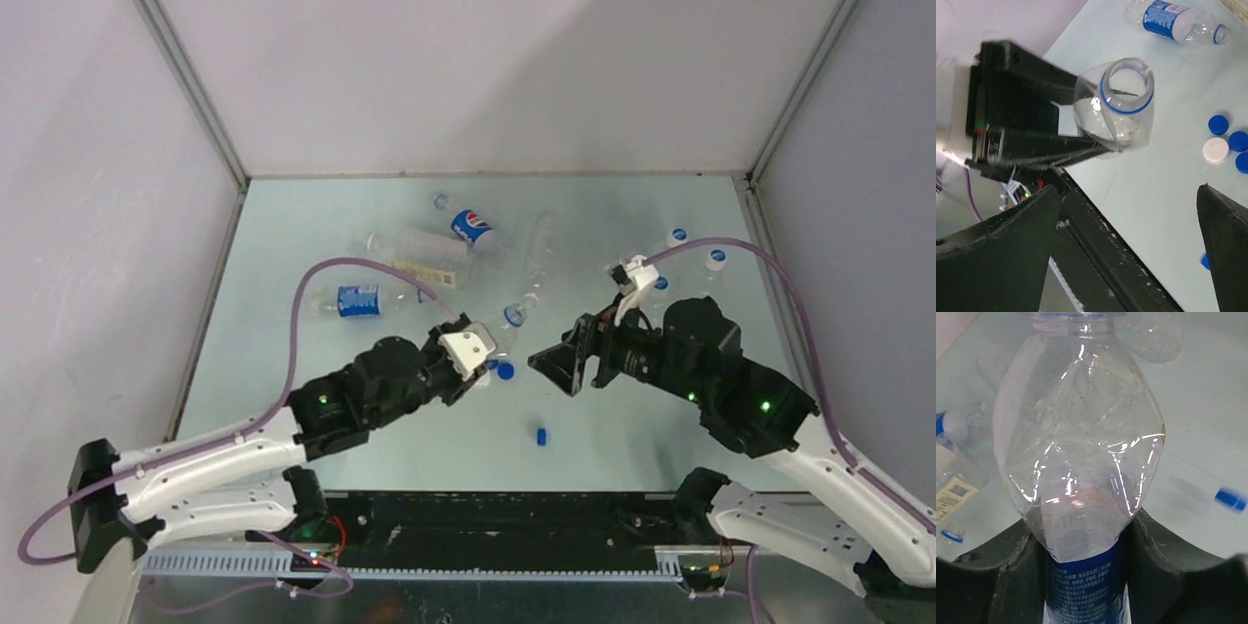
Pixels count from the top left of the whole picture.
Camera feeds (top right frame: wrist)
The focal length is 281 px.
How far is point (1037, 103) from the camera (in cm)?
23.1
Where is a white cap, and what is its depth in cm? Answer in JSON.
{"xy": [1216, 151], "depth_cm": 42.0}
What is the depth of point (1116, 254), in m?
0.450
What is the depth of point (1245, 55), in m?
0.460
